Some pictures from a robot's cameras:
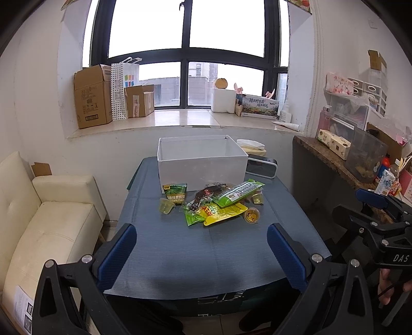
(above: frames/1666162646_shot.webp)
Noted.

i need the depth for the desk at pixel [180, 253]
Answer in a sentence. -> Measured from the camera, the desk at pixel [180, 253] is 32.9 cm away.
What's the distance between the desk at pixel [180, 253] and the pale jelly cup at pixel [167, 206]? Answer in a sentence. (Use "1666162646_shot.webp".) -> The desk at pixel [180, 253] and the pale jelly cup at pixel [167, 206] sit about 14.0 cm from each other.
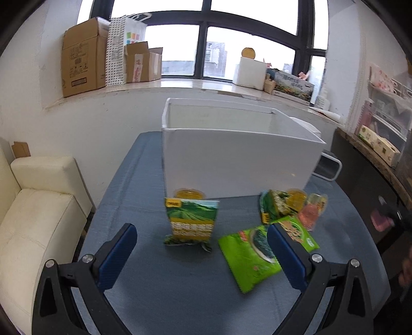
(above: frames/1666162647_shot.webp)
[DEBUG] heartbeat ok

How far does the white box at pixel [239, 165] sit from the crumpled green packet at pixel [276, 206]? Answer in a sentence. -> The segment joining the crumpled green packet at pixel [276, 206] and the white box at pixel [239, 165] has a length of 8.5 cm.
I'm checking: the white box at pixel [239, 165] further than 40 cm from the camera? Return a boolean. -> False
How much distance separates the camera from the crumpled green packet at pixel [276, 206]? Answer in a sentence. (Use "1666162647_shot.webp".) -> In camera coordinates, the crumpled green packet at pixel [276, 206] has a depth of 22.1 cm.
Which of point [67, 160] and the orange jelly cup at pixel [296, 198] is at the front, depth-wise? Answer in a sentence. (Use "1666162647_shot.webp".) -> Checking point [67, 160] against the orange jelly cup at pixel [296, 198], the one with less depth is the orange jelly cup at pixel [296, 198].
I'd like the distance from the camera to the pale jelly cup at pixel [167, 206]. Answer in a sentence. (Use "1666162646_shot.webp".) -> The range from the camera to the pale jelly cup at pixel [167, 206] is 42.3 cm.
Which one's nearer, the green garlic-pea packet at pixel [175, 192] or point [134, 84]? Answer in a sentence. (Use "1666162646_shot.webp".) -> The nearer to the camera, of the green garlic-pea packet at pixel [175, 192] and point [134, 84], is the green garlic-pea packet at pixel [175, 192].
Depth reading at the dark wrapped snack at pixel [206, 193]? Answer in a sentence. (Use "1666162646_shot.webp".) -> The camera sees the dark wrapped snack at pixel [206, 193] at a depth of 45.5 cm.
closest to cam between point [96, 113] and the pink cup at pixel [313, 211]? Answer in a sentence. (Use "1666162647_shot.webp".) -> In the comparison between point [96, 113] and the pink cup at pixel [313, 211], the closer to the camera is the pink cup at pixel [313, 211].
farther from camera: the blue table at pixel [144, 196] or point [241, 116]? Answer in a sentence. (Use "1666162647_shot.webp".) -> As for the blue table at pixel [144, 196] and point [241, 116], the farther away is point [241, 116].
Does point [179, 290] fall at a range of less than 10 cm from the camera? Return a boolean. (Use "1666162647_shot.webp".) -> False
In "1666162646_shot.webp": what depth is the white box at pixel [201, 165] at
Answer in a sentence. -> In camera coordinates, the white box at pixel [201, 165] has a depth of 47.2 cm.
